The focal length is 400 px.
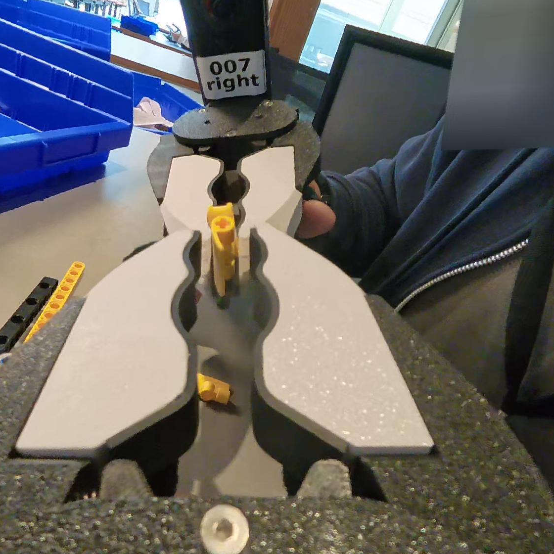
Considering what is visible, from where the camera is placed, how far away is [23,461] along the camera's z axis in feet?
0.19

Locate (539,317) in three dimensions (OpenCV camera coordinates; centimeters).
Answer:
(14.0, 2.2, 23.9)

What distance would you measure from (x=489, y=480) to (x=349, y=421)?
21mm

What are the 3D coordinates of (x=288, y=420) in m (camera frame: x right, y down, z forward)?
(0.001, 0.024, 0.070)

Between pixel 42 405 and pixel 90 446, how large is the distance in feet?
0.04

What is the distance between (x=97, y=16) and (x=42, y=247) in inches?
25.15

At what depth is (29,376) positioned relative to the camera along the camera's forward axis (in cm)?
7.0

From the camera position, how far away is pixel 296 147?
0.20 metres

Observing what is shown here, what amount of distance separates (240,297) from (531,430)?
0.632ft

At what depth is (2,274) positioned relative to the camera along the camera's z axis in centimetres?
23.2

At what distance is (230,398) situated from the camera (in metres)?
0.23

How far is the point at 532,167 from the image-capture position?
0.860 feet

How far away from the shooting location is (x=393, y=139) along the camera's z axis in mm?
784

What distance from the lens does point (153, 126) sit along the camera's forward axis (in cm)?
77.2

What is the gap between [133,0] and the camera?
459.7 centimetres

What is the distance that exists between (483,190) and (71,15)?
31.76 inches

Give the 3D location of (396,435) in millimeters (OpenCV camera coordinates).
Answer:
(19, 26, 69)
